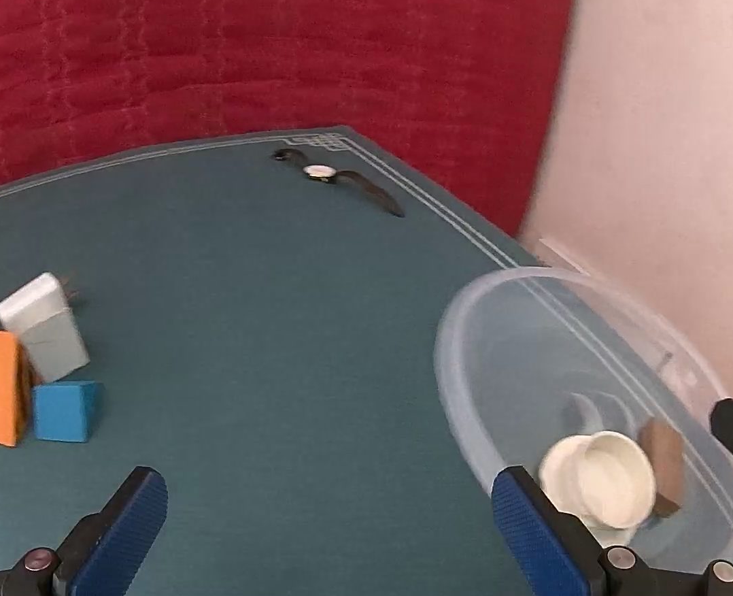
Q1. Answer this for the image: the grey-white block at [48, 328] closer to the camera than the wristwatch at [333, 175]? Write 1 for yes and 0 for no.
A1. 1

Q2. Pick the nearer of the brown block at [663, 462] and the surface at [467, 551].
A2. The surface at [467, 551].

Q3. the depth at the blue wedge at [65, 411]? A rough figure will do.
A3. 0.15 m.

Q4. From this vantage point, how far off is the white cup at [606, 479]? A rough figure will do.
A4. 0.16 m.

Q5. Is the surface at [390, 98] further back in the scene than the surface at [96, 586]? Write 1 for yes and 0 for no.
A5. 1

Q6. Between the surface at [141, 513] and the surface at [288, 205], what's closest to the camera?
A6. The surface at [141, 513].

